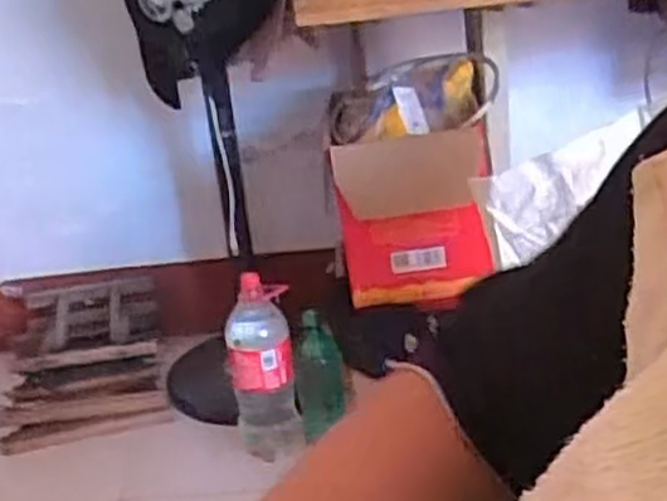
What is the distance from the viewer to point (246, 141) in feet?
6.06

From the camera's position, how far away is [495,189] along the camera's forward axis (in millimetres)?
968

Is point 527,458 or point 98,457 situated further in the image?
point 98,457

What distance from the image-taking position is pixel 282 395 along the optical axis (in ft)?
4.91

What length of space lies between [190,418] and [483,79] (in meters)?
0.82

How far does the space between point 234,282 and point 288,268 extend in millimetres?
134

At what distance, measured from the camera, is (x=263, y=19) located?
1.48m

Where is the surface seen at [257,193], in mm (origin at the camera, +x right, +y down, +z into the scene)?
(-149, -112, 1720)

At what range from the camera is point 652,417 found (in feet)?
0.67

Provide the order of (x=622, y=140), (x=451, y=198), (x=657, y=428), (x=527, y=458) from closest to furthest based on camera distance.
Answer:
(x=657, y=428)
(x=527, y=458)
(x=622, y=140)
(x=451, y=198)

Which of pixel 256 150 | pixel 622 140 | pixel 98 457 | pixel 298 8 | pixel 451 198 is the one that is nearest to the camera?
pixel 622 140

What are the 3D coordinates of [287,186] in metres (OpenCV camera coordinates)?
(-0.090, -0.123, 1.710)

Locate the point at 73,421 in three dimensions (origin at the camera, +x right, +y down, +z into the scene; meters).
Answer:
(-0.486, 0.319, 1.620)

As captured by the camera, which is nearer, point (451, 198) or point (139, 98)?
point (451, 198)

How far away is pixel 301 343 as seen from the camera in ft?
4.75

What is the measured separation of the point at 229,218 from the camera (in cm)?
169.3

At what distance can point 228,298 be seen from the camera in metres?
2.07

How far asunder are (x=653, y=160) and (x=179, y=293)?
5.950ft

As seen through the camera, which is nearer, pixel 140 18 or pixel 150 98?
pixel 140 18

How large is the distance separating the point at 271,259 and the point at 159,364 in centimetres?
41.8

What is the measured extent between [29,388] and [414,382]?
139.5 cm

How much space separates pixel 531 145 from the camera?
1.76 meters

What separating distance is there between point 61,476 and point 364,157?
0.78 m
